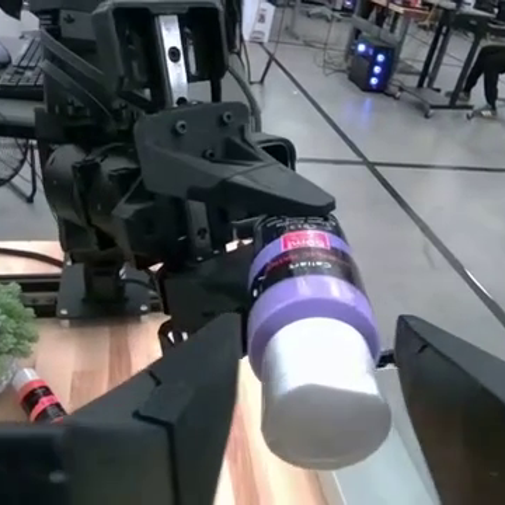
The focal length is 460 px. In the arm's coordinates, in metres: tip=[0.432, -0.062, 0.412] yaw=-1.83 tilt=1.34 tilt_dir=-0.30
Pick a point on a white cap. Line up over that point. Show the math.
White cap: at (317, 400)
Going straight down, the gripper lands at: (320, 331)
Offset right in the image ~ -0.003 m
Offset up in the image ~ -0.024 m
Image right, in the arm's axes = (cos(yaw), sin(yaw)) = (cos(-1.83), sin(-1.83)) = (-0.256, -0.967)
Image up, in the arm's axes = (-sin(yaw), cos(yaw)) = (0.967, -0.256)
Move = offset right * image right + offset up * image up = -0.003 * (-0.256, -0.967) + (-0.024) * (0.967, -0.256) = (-0.022, 0.009) m
New position = tip + move = (0.432, -0.062) + (-0.022, 0.009) = (0.410, -0.053) m
Distance to move = sqrt((-0.022)**2 + 0.009**2) = 0.024 m
Lined up before moving (within 0.02 m)? 0.024 >= 0.02, so no
